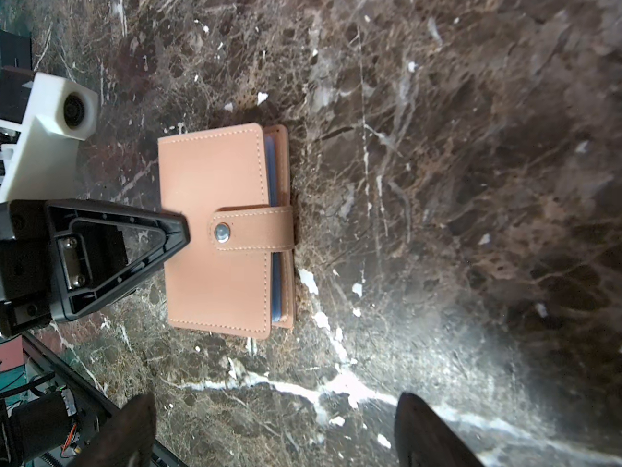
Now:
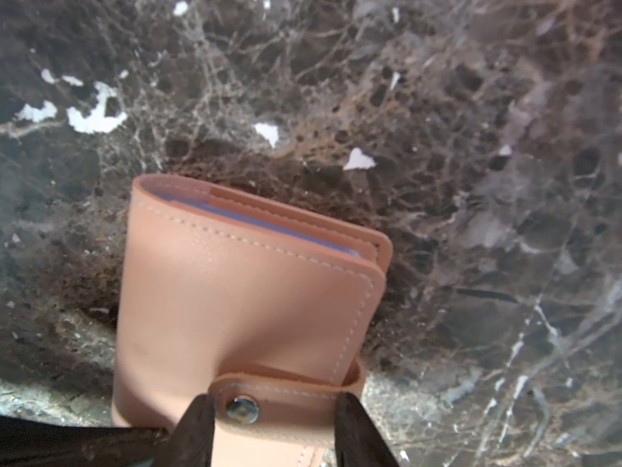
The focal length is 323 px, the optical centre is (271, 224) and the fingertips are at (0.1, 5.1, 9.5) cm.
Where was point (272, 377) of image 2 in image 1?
[234, 210]
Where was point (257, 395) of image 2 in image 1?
[228, 221]
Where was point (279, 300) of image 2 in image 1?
[222, 166]
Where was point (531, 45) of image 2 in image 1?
[306, 2]
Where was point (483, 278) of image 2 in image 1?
[331, 124]
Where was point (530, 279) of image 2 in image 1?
[354, 110]
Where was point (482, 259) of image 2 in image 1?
[326, 114]
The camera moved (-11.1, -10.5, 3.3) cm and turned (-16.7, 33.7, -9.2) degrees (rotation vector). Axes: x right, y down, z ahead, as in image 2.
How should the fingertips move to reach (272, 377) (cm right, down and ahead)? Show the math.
Same point in image 1: (234, 210)
Lens distortion: small
With the camera's turn undone = (234, 210) rotated by (16.7, -33.7, 9.2) degrees = (-2, 60)
Disparity in y = 60 − 377 = -317 px
Pixels from centre = 60 − 224 = -164 px
Depth = (focal length × move down − pixels from centre × move ahead) ÷ disparity = (323 × (-10.5) − (-164) × 3.3) ÷ (-317) = (-3391.5 − (-541.2)) ÷ (-317) = -2850.3 ÷ (-317) = 9.0 cm
Right of the camera ≈ 0.0 cm
Down from the camera ≈ 4.0 cm
From the fingertips = (right, down, depth) − fingertips = (0.0, 4.0, 9.0) − (0.1, 5.1, 9.5) = (-0.1, -1.1, -0.5) cm
Would closing now pinch that exact spot? maybe
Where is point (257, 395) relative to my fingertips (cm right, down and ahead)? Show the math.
Same point in image 1: (228, 221)
Lens distortion: small
With the camera's turn undone = (228, 221) rotated by (16.7, -33.7, 9.2) degrees = (-13, 74)
Disparity in y = 74 − 395 = -321 px
Pixels from centre = 74 − 224 = -150 px
Depth = (focal length × move down − pixels from centre × move ahead) ÷ disparity = (323 × (-10.5) − (-150) × 3.3) ÷ (-321) = (-3391.5 − (-495)) ÷ (-321) = -2896.5 ÷ (-321) = 9.0 cm
Right of the camera ≈ -0.4 cm
Down from the camera ≈ 4.5 cm
From the fingertips = (right, down, depth) − fingertips = (-0.4, 4.5, 9.0) − (0.1, 5.1, 9.5) = (-0.5, -0.6, -0.5) cm
Would closing now pinch that exact spot? yes
